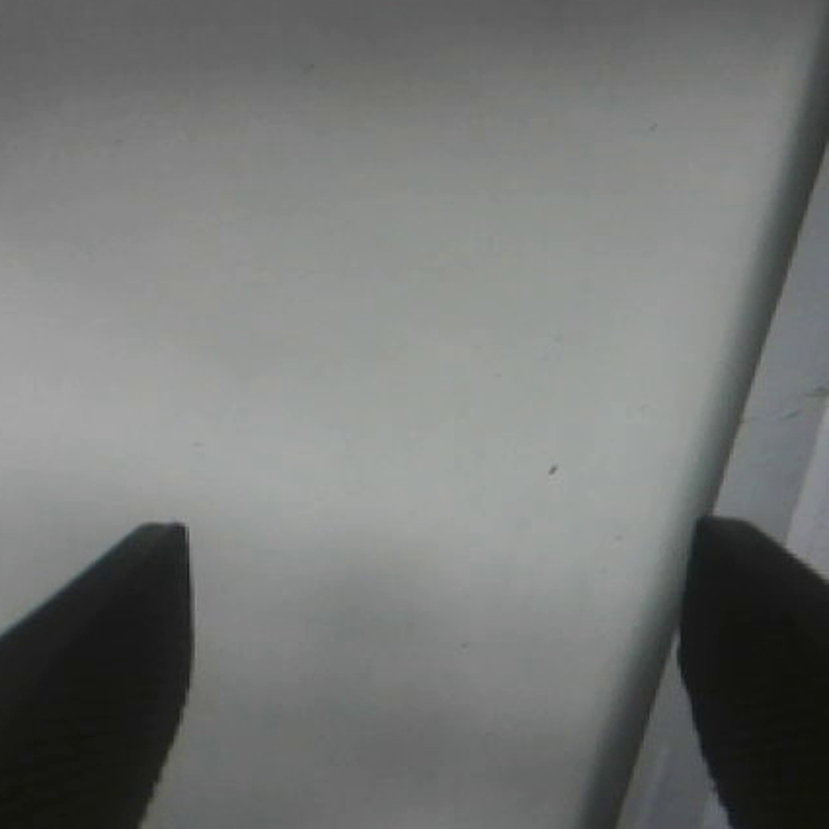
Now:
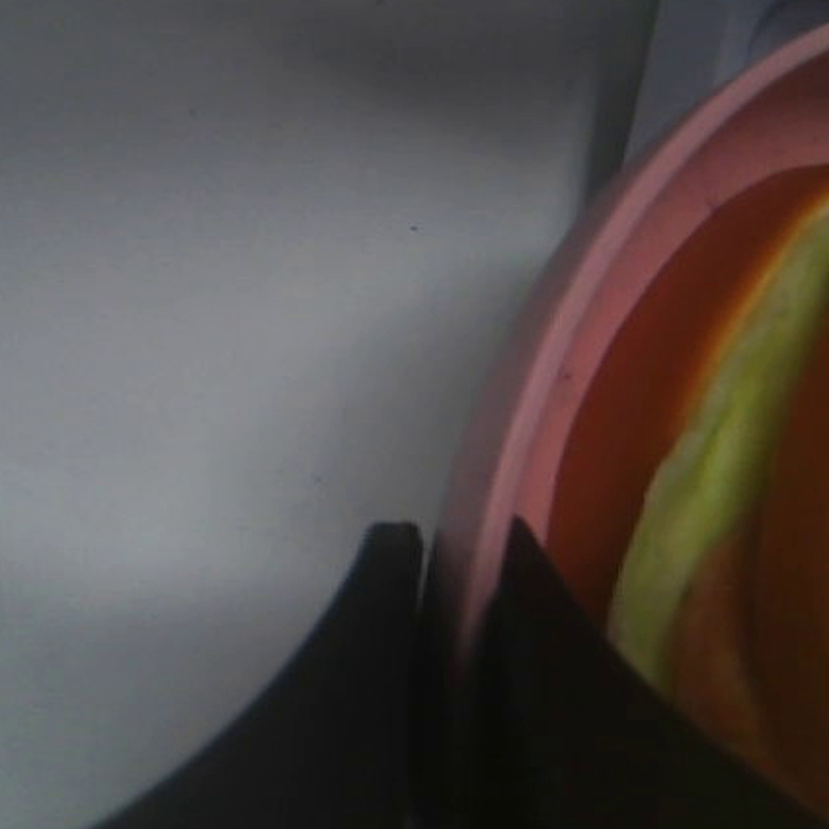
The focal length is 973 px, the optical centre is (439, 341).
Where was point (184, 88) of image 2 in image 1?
out of view
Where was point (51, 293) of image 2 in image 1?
[378, 168]
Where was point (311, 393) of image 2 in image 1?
[572, 264]
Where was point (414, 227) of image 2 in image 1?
[665, 123]
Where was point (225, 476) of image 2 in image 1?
[502, 330]
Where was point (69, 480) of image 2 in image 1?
[386, 322]
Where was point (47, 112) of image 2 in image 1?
[380, 15]
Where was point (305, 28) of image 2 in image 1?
out of view
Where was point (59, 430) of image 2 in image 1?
[380, 280]
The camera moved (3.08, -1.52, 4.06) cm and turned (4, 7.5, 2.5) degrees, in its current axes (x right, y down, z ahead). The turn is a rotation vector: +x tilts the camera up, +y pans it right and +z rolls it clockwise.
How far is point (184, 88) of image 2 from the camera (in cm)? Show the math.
Same point in image 1: out of view, so can't triangulate
Depth ≈ 21.3 cm
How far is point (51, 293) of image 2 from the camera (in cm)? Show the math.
Same point in image 1: (378, 168)
Lens distortion: small
With the camera's turn undone = (378, 168) rotated by (-4, -7.5, -2.5) degrees = (243, 241)
Shift in x = 243 − 51 = 192 px
Pixels from centre = 243 − 439 = -196 px
Depth = (focal length × move right − pixels from centre × move ahead) ÷ shift = (973 × 3.08 − (-196) × 4.06) ÷ 192 = (2996.84 − (-795.76)) ÷ 192 = 3792.6 ÷ 192 = 19.8 cm
